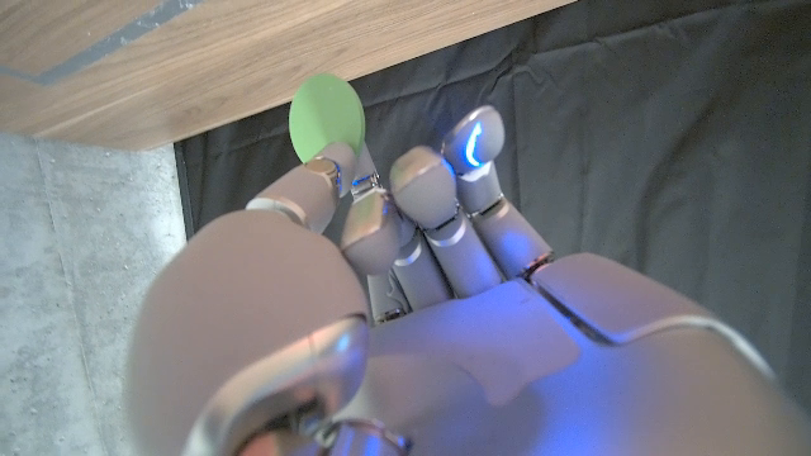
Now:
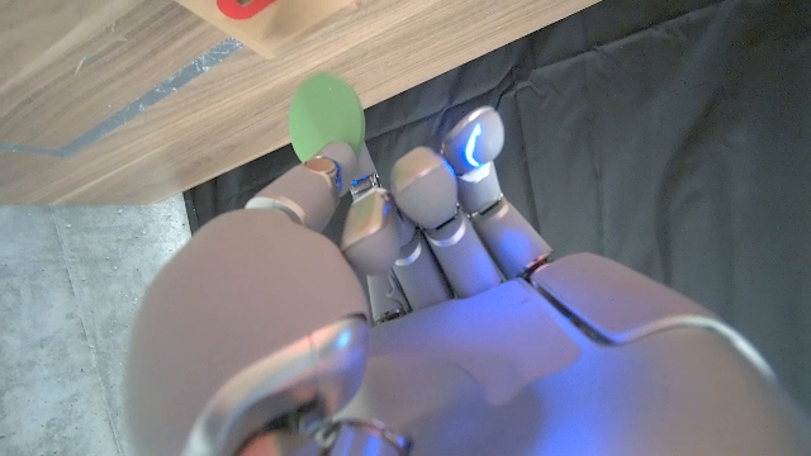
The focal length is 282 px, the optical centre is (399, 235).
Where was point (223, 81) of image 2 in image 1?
[209, 23]
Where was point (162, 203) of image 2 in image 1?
[152, 152]
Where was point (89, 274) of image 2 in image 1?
[71, 212]
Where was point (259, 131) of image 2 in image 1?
[249, 85]
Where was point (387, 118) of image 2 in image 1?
[380, 88]
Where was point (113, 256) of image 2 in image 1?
[97, 198]
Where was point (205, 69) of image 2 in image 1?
[189, 6]
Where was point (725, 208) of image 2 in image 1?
[705, 218]
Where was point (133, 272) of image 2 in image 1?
[117, 217]
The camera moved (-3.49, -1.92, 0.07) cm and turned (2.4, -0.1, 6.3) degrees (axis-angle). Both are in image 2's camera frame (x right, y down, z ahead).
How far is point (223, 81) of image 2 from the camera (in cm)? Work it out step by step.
Match in image 1: (209, 23)
Lens distortion: small, but non-square pixels can throw off triangulation
Depth by eye: about 34.8 cm
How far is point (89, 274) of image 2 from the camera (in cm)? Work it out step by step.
Match in image 1: (71, 212)
Lens distortion: small
With the camera's turn undone = (71, 212) rotated by (-2.4, 0.1, -6.3) degrees = (72, 260)
Disparity in x = 72 - 89 = -17 px
Pixels from centre = 72 - 399 = -327 px
Depth = (focal length * move right - pixels from centre * move ahead) / disparity = (282 * (-3.49) - (-327) * 0.07) / (-17) = (-984.18 - (-22.89)) / (-17) = -961.29 / (-17) = 56.5 cm
